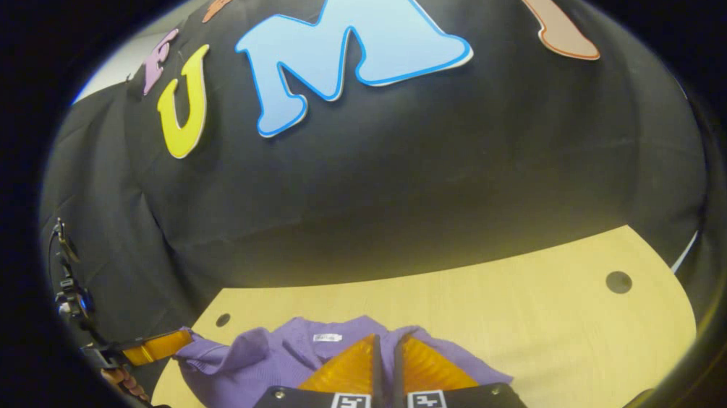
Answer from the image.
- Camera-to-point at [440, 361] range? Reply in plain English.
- Maybe 8.7cm.
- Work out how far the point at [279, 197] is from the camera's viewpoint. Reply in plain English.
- Maybe 40.3cm.
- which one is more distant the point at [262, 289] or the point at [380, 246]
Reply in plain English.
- The farther one is the point at [262, 289].
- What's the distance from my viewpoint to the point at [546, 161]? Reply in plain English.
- Roughly 25.5cm from the viewpoint.
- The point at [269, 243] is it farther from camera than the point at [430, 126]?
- yes
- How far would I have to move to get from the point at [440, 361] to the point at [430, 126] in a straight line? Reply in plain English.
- Around 28.6cm, point to point.
